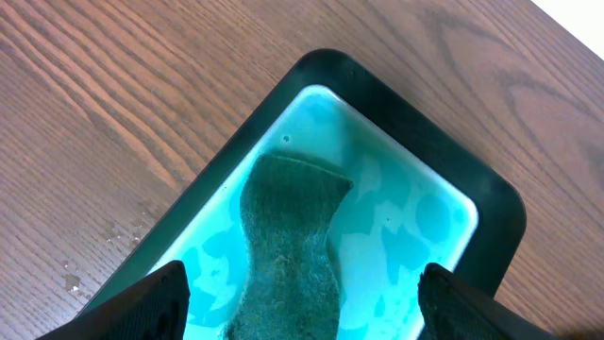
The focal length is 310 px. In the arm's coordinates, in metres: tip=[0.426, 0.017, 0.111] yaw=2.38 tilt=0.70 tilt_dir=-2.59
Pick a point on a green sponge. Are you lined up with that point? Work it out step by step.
Green sponge: at (294, 193)
Where the gripper would land if lowered vertically: (271, 259)
Offset right in the picture: about 0.013 m
Offset up in the picture: about 0.039 m
Picture right, in the arm's axes = (cos(yaw), sin(yaw)) = (cos(2.38), sin(2.38)) = (-0.724, 0.690)
Picture up, in the arm's axes = (-sin(yaw), cos(yaw)) = (-0.690, -0.724)
Move = offset right * picture right + offset up * picture up = 0.013 * (-0.724, 0.690) + 0.039 * (-0.690, -0.724) = (-0.036, -0.019) m
Target = tip + move = (0.426, 0.017) + (-0.036, -0.019) = (0.390, -0.002) m
Length of the move = sqrt((-0.036)^2 + (-0.019)^2) = 0.041 m
Lined up (within 0.02 m)? 0.041 >= 0.02, so no
